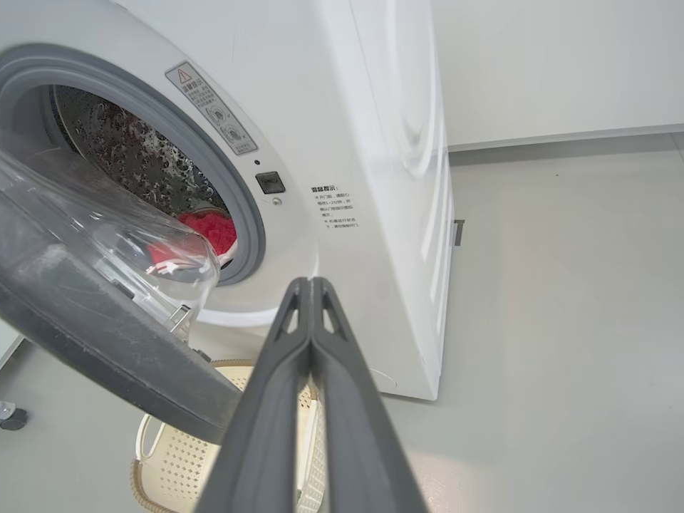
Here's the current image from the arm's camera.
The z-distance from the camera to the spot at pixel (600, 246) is 70.5 centimetres.
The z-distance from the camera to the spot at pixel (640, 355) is 55.1 centimetres.
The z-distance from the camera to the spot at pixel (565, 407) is 52.9 centimetres.
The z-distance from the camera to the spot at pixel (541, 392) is 55.2 centimetres.
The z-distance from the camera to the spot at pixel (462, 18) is 72.5 centimetres.
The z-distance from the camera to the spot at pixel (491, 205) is 86.5 centimetres.
